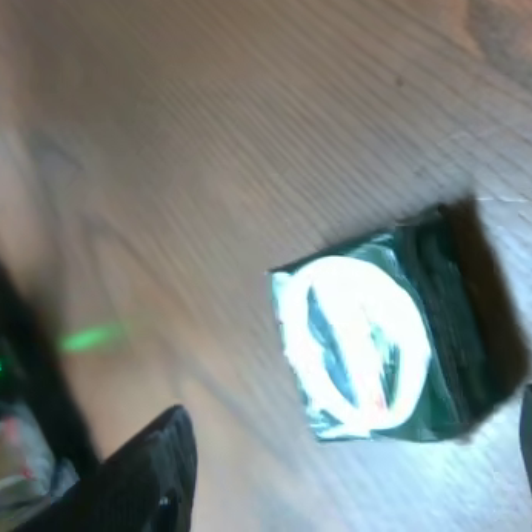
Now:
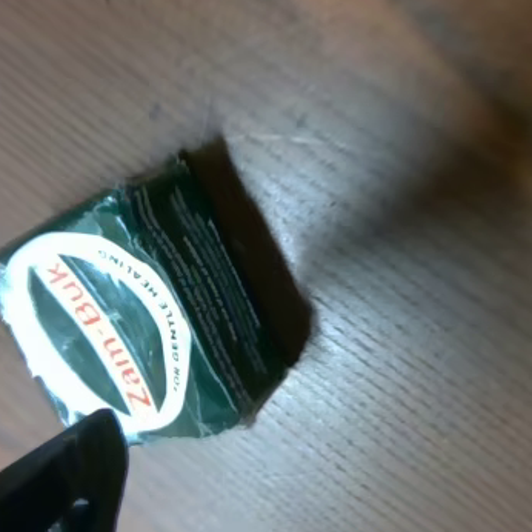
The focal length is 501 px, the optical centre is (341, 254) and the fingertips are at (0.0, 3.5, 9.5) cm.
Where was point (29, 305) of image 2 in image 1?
[304, 309]
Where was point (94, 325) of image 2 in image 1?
[350, 333]
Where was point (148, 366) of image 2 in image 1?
[387, 374]
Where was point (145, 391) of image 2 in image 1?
[381, 395]
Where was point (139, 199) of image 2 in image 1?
[408, 238]
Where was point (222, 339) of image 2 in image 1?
[455, 361]
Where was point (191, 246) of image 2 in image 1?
[440, 281]
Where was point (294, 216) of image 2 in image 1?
[529, 268]
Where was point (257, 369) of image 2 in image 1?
[477, 395]
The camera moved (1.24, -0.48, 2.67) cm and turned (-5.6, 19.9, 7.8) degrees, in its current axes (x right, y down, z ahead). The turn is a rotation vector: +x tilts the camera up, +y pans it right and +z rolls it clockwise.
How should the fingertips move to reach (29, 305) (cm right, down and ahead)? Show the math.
In image 1: (304, 309)
Lens distortion: small
Without the rotation = (304, 309) rotated by (5.6, -19.9, -7.8) degrees = (123, 280)
Shift in x = 123 - 29 = 94 px
Pixels from centre = 123 - 341 = -218 px
Depth = (focal length * move right - pixels from centre * move ahead) / shift = (501 * 1.24 - (-218) * 2.67) / 94 = (621.24 - (-582.06)) / 94 = 1203.3 / 94 = 12.8 cm
Right of the camera = (x - centre x) * depth / focal length = (29 - 341) * 12.8 / 501 = -8.0 cm
Down from the camera = (y - centre y) * depth / focal length = (305 - 254) * 12.8 / 501 = 1.3 cm
From the fingertips = (right, down, depth) - fingertips = (-8.0, 1.3, 12.8) - (0.0, 3.5, 9.5) = (-8.0, -2.2, 3.3) cm
Is that point where the fingertips would close? no
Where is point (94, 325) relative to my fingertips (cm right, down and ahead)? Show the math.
In image 1: (350, 333)
Lens distortion: small
Without the rotation = (350, 333) rotated by (5.6, -19.9, -7.8) degrees = (179, 296)
Shift in x = 179 - 94 = 85 px
Pixels from centre = 179 - 341 = -162 px
Depth = (focal length * move right - pixels from centre * move ahead) / shift = (501 * 1.24 - (-162) * 2.67) / 85 = (621.24 - (-432.54)) / 85 = 1053.78 / 85 = 12.4 cm
Right of the camera = (x - centre x) * depth / focal length = (94 - 341) * 12.4 / 501 = -6.1 cm
Down from the camera = (y - centre y) * depth / focal length = (325 - 254) * 12.4 / 501 = 1.8 cm
From the fingertips = (right, down, depth) - fingertips = (-6.1, 1.8, 12.4) - (0.0, 3.5, 9.5) = (-6.1, -1.7, 2.9) cm
Is that point where the fingertips would close? no
